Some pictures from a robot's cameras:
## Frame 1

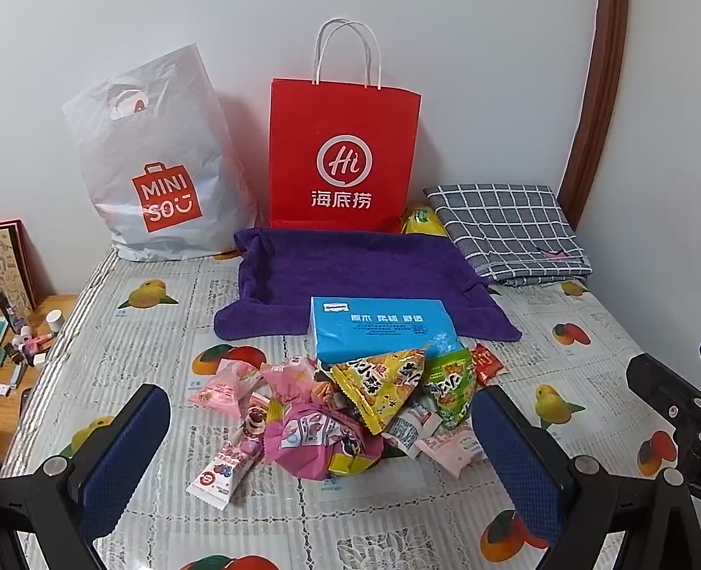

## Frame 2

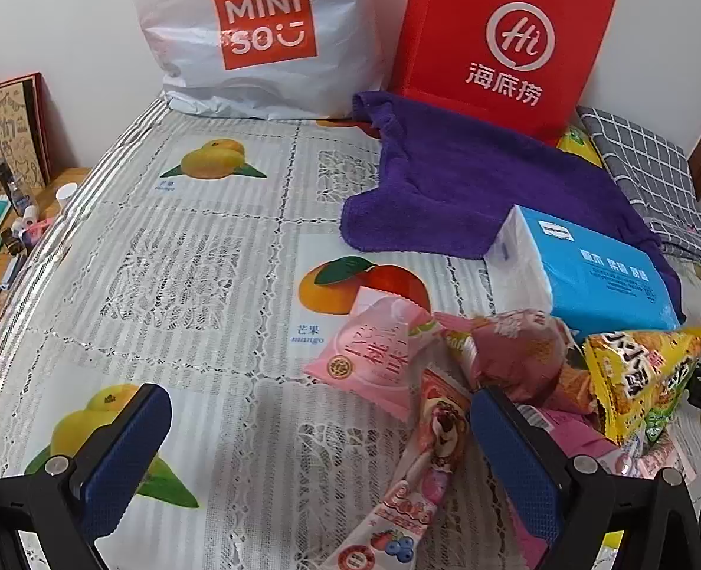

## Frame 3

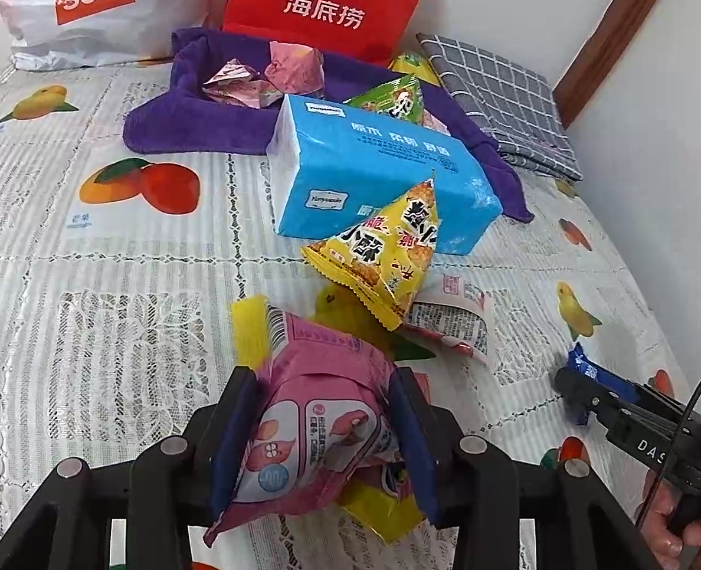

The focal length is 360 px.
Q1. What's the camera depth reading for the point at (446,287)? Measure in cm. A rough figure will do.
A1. 22 cm from the camera.

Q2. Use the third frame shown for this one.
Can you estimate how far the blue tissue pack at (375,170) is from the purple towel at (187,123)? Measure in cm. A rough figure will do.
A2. Estimated: 14 cm.

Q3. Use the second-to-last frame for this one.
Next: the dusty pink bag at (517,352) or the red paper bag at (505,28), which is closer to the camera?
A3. The dusty pink bag, I think.

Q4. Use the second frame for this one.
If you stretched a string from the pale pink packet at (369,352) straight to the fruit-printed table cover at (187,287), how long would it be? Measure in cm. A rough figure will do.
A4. Around 11 cm, point to point.

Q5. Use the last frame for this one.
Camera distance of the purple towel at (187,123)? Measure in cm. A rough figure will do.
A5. About 22 cm from the camera.

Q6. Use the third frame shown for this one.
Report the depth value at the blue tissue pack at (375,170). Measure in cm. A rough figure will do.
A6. I'd estimate 20 cm.

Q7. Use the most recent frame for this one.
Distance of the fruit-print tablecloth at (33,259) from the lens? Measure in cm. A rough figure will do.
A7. 14 cm from the camera.

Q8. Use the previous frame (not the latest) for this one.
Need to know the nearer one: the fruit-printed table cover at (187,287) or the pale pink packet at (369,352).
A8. The pale pink packet is in front.

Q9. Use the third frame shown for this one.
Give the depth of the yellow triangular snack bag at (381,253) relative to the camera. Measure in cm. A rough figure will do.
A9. I'd estimate 19 cm.

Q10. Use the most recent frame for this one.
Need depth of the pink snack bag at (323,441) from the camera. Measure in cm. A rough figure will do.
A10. The depth is 9 cm.

